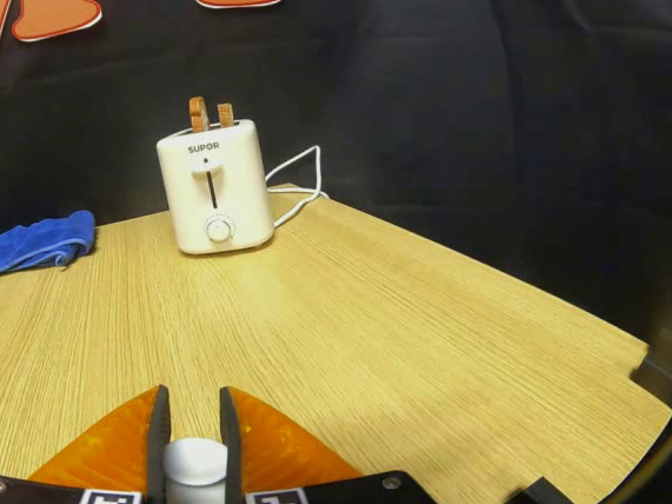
<question>Which is closer to where the photo was taken from, the wooden table at (374, 323) or the folded blue towel at (8, 250)?
A. the wooden table B. the folded blue towel</question>
<answer>A</answer>
<question>In this picture, how far from the camera is the point at (24, 299)?
A. 4.0cm B. 32.8cm C. 16.3cm D. 8.1cm</question>
<answer>B</answer>
<question>distance the wooden table at (374, 323) and the white teacup lid at (195, 464)
A. 22.2cm B. 34.8cm C. 85.5cm D. 54.5cm</question>
<answer>A</answer>
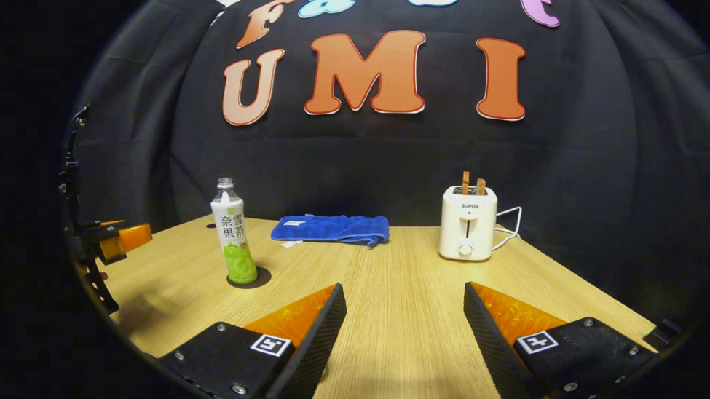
<question>Which is closer to where the photo was taken from, the folded blue cloth at (330, 228) or the white toaster at (468, 223)?
A. the white toaster B. the folded blue cloth</question>
<answer>A</answer>
<question>In this picture, how far from the camera is the point at (561, 52)?
A. 61.2cm B. 37.9cm C. 98.8cm</question>
<answer>B</answer>
<question>distance the folded blue cloth at (330, 228) and the white toaster at (468, 223)
A. 70.0cm B. 126.1cm C. 227.2cm D. 38.9cm</question>
<answer>D</answer>
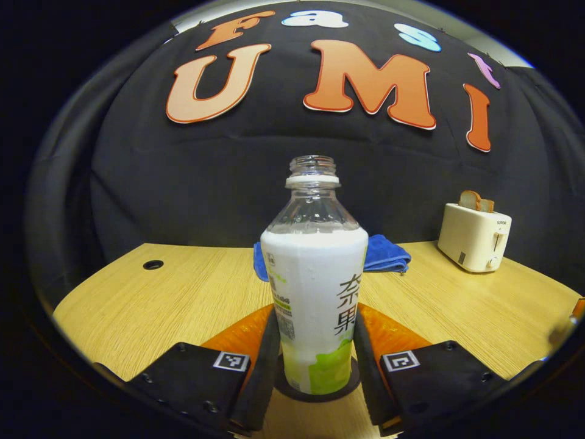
<question>Which is closer to where the photo was taken from, the point at (311, 291) or the point at (207, 128)?
A. the point at (207, 128) B. the point at (311, 291)</question>
<answer>B</answer>
<question>In this picture, how far from the camera is the point at (261, 361)?
A. 13.1cm B. 6.4cm</question>
<answer>B</answer>
<question>distance the point at (183, 290) and the point at (325, 293)
A. 33.5cm B. 21.4cm</question>
<answer>A</answer>
